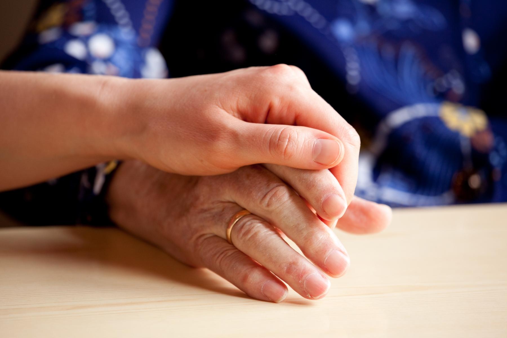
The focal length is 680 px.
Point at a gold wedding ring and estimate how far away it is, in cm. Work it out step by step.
Location: (234, 222)
Edges: (227, 241), (244, 209)
Apparent span = √((244 - 227)² + (241 - 209)²) = 36 px
True span ≈ 2.0 cm
Depth = focal length × true span / apparent span = 680 × 2.0 / 36 = 37.8 cm
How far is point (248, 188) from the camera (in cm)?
36.9
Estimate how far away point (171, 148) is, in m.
0.360
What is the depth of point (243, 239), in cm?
36.2
